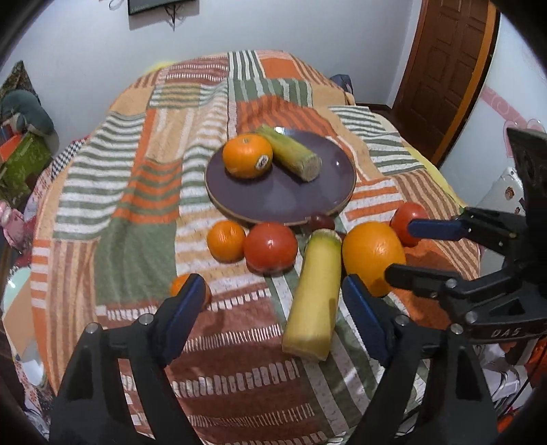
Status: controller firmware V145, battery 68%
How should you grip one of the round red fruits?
Gently, so it isn't squashed.

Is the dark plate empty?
No, it isn't.

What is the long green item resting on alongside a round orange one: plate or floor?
Plate

Need depth of the spot at pixel 184,340 from the camera.
7.5 centimeters

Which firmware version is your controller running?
My controller is running firmware V145.

